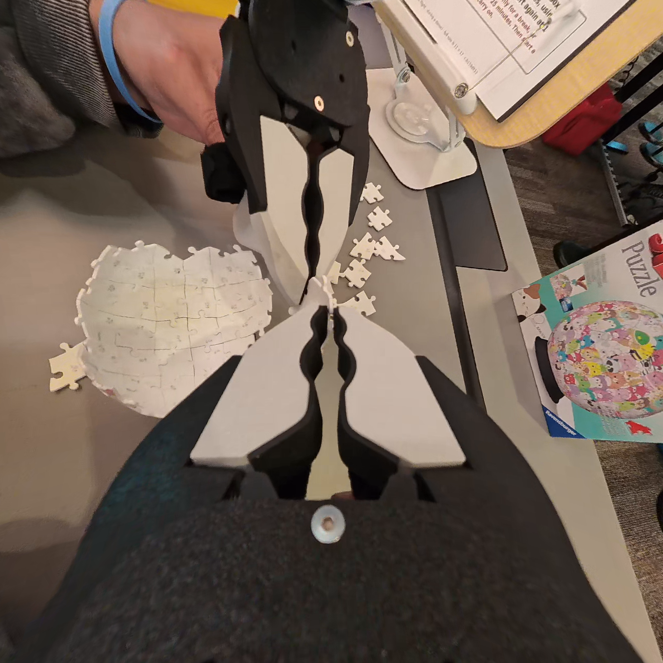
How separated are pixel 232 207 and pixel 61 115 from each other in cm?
14.1

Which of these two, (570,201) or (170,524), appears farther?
(570,201)

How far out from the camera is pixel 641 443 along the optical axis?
4.164ft

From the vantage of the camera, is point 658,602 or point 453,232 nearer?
point 453,232

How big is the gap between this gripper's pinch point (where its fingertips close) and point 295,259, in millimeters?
36

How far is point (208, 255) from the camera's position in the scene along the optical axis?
22.6cm

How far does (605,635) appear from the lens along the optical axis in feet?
0.135

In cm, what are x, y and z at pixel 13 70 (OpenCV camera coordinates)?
(-21.4, -17.5, 18.7)

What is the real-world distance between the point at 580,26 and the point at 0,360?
0.535 m

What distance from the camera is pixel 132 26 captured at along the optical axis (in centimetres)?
15.7

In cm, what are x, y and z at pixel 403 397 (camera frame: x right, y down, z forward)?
(2.1, 1.9, 7.9)

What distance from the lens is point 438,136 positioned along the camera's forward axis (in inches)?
17.28

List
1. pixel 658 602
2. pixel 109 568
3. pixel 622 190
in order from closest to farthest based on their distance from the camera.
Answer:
pixel 109 568, pixel 658 602, pixel 622 190

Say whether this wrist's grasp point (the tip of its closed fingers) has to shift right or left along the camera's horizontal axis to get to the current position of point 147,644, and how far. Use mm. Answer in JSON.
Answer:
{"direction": "left", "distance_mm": 24}

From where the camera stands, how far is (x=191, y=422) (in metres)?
0.071

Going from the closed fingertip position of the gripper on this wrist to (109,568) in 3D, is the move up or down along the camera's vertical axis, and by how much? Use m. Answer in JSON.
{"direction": "down", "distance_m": 0.050}

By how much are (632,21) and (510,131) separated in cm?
9.3

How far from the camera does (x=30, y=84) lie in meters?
0.196

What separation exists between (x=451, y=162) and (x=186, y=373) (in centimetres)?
47.8

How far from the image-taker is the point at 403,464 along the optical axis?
63 mm

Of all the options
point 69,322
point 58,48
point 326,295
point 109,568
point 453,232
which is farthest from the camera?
point 453,232

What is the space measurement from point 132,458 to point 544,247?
1.990 metres

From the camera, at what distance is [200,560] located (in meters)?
0.045

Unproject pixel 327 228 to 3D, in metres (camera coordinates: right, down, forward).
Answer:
(-0.002, -0.061, 0.164)

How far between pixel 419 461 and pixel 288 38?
17.7 centimetres

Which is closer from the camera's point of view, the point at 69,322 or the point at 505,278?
the point at 69,322

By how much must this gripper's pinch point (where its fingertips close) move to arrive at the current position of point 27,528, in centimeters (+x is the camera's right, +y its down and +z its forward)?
(-20.9, 14.6, 4.8)
